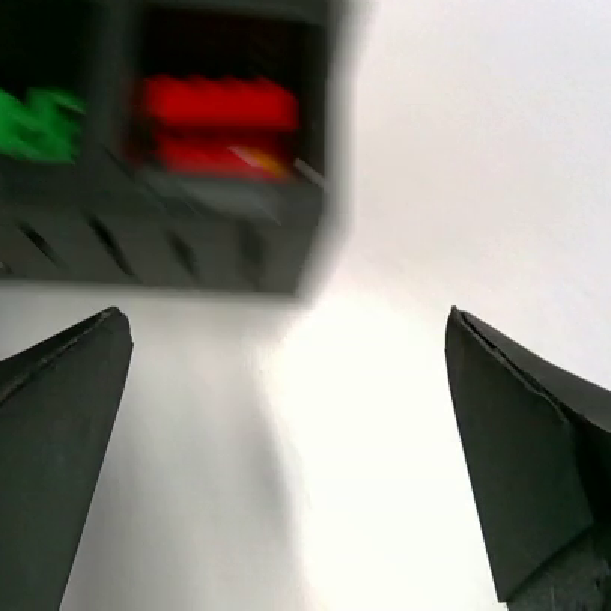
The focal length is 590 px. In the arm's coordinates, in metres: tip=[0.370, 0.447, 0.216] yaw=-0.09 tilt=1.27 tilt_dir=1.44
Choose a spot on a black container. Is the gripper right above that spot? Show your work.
Black container: at (15, 24)
Going straight down, the gripper lands at: (249, 415)
Offset right in the picture ≈ -0.120 m
Offset up in the picture ≈ 0.157 m
Picture right, in the arm's axes = (cos(yaw), sin(yaw)) = (cos(-0.09), sin(-0.09)) = (0.996, -0.090)
Picture up, in the arm's axes = (-sin(yaw), cos(yaw)) = (0.090, 0.996)
Move = offset right × picture right + offset up × picture up = -0.120 × (0.996, -0.090) + 0.157 × (0.090, 0.996) = (-0.105, 0.167) m
New position = tip + move = (0.370, 0.447) + (-0.105, 0.167) = (0.265, 0.614) m
Length of the move = √((-0.105)² + 0.167²) = 0.197 m
Lined up (within 0.02 m)? 0.197 ≥ 0.02, so no
